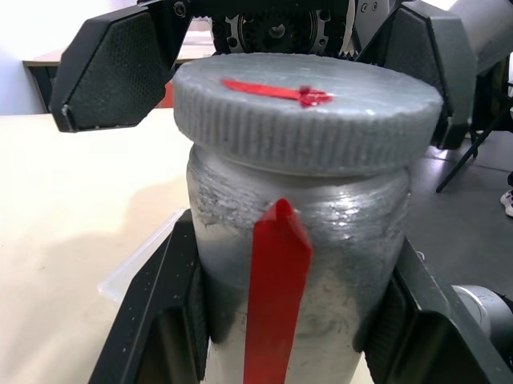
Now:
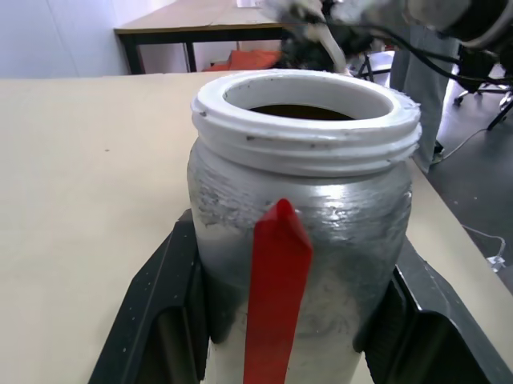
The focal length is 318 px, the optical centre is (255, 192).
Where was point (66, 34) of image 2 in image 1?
out of view
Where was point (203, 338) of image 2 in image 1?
on the gripper
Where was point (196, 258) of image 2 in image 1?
on the gripper
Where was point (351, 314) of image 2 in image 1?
on the gripper
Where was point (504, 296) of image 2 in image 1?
hidden
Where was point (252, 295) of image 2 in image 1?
on the gripper
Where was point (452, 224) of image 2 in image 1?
hidden
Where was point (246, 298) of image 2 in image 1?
on the gripper
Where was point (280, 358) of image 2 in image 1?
on the gripper
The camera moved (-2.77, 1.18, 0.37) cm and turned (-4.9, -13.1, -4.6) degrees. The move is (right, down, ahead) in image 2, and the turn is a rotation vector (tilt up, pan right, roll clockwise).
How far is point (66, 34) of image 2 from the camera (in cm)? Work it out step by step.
Match in image 1: out of view, so can't triangulate
Depth by eye ≈ 87.1 cm
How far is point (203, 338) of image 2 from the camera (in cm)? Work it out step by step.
Match in image 1: it moves with the camera, so can't triangulate
Depth by eye ≈ 6.9 cm
